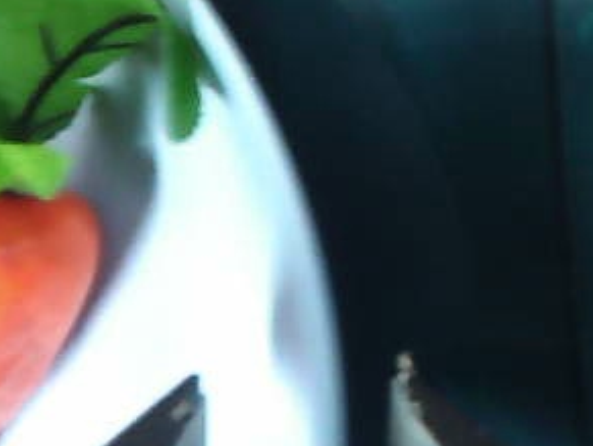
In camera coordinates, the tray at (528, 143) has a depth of 130 mm.
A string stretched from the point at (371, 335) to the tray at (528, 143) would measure 38 mm.
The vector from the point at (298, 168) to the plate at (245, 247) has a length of 16 mm.
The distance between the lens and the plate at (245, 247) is 144 mm.
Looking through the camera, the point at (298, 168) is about 148 mm away.
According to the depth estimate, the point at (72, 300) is 147 mm from the camera.
